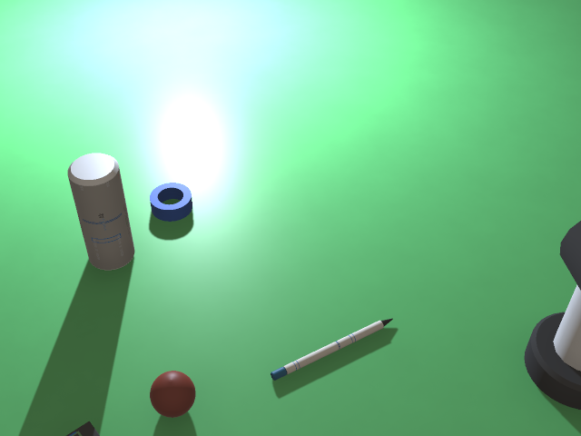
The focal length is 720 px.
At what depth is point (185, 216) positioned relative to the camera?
2.888 feet

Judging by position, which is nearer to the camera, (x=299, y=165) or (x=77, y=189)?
(x=77, y=189)

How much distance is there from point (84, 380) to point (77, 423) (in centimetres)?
4.9

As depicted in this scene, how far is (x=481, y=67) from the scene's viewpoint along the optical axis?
1147 mm

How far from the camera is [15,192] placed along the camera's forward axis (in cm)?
91.0

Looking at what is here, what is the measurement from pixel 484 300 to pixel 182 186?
38.6 cm

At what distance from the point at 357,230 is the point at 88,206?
0.319 m

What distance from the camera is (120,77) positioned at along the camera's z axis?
111.3 centimetres

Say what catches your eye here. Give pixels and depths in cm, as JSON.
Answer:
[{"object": "ball", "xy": [172, 393], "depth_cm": 64.9}, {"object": "can", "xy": [102, 210], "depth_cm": 74.7}, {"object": "pen", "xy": [329, 349], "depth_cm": 72.7}]

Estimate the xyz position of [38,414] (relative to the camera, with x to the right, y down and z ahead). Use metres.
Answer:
(-0.240, 0.187, 0.675)

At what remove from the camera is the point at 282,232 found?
86.3cm

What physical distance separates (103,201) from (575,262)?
46.0cm

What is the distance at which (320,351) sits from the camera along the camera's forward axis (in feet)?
2.378

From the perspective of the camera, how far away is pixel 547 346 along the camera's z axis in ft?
2.304

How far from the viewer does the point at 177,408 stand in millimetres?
652

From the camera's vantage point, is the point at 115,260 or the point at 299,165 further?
the point at 299,165

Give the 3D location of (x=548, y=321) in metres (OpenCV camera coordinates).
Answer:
(0.259, 0.103, 0.726)

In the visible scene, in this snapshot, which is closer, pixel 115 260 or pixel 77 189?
pixel 77 189
